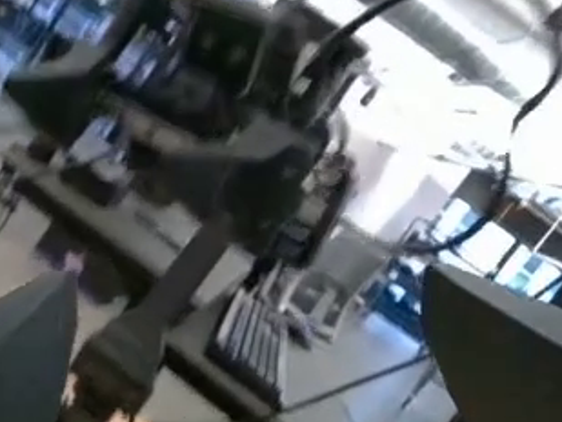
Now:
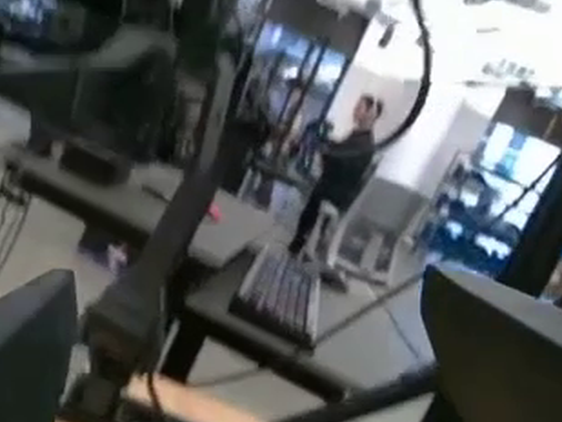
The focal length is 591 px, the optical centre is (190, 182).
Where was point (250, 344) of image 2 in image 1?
[223, 395]
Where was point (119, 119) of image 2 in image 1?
[248, 205]
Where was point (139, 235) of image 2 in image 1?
[131, 266]
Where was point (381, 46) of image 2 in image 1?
[362, 104]
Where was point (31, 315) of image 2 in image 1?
on the gripper
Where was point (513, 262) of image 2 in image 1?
hidden
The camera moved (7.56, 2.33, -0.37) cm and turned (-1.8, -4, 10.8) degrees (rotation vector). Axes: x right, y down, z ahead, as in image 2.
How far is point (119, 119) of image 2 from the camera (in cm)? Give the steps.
Match in image 1: (248, 205)
Lens distortion: small
Corrected for the turn = (248, 205) rotated by (1.8, 4, -10.8) degrees = (291, 171)
Shift in x = 291 - 119 = 172 px
Pixels from centre = 291 - 190 = 101 px
Depth = (focal length * move right - pixels from centre * move ahead) / shift = (591 * 7.56 - 101 * (-0.37)) / 172 = (4467.96 - (-37.37)) / 172 = 4505.33 / 172 = 26.2 cm
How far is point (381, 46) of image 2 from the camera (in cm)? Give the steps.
Match in image 1: (362, 104)
Lens distortion: small
Corrected for the turn = (362, 104) rotated by (1.8, 4, -10.8) degrees = (388, 47)
Shift in x = 388 - 381 = 7 px, too small to triangulate
Depth: about 405.3 cm
